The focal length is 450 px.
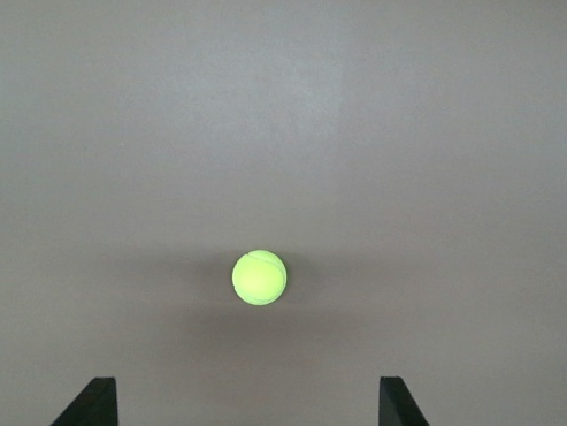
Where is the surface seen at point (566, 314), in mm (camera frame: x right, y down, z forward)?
(371, 134, 584)

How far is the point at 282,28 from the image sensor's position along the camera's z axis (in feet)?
1.727

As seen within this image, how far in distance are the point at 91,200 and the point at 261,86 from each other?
25.3cm

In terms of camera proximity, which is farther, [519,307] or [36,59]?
[519,307]

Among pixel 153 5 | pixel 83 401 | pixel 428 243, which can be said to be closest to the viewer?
pixel 83 401

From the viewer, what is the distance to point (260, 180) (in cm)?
55.1

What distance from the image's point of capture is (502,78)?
1.776 ft

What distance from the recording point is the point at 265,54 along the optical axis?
530 mm

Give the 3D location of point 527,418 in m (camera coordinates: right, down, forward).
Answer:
(0.331, 0.279, 0.602)

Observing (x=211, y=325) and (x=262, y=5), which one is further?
(x=211, y=325)

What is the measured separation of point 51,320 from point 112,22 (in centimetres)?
38.1

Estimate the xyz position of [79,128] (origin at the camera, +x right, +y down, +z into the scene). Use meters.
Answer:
(-0.248, -0.103, 0.537)

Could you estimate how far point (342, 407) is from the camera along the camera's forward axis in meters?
0.595

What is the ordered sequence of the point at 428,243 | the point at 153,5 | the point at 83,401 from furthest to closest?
the point at 428,243
the point at 153,5
the point at 83,401

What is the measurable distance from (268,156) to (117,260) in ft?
0.763

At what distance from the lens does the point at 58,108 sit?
1.750 ft

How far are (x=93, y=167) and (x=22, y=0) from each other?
0.208 meters

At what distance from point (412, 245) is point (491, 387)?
0.742ft

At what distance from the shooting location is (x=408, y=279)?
57.2 centimetres

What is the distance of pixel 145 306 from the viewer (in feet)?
1.872

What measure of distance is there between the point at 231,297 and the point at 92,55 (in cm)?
33.9

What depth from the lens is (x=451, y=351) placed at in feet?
1.925

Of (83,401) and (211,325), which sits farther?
(211,325)
